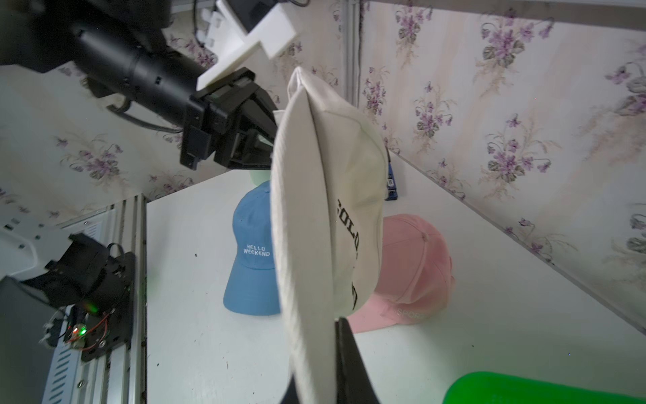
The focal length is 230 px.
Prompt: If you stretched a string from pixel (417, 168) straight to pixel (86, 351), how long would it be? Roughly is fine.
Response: 82 cm

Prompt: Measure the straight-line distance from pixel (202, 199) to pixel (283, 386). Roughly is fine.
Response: 49 cm

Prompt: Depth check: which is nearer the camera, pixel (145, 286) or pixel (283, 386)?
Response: Pixel (283, 386)

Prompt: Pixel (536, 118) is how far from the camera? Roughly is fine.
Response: 41 cm

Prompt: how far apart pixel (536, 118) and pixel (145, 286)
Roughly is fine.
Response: 83 cm

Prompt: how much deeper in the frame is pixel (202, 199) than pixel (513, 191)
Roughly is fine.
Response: 15 cm

